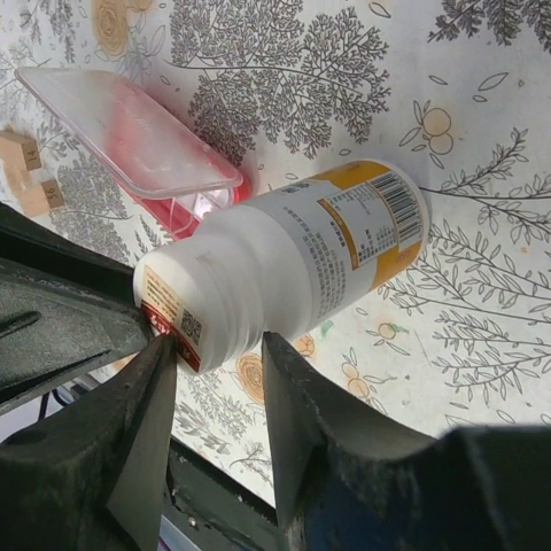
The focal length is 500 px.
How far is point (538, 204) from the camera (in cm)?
16.0
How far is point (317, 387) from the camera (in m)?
0.098
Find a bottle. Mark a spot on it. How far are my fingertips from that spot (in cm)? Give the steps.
Where the fingertips would meet: at (218, 342), depth ~ 14.9 cm
Bottle: at (286, 255), depth ~ 15.1 cm
Forward = object depth - fingertip depth = 15.1 - 14.9 = 0.2 cm
Right of the fingertips ~ 2.0 cm
Down from the fingertips ~ -2.6 cm
Distance = sqrt(forward**2 + right**2 + down**2) = sqrt(0.2**2 + 2.0**2 + (-2.6)**2) = 3.3 cm
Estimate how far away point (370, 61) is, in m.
0.185
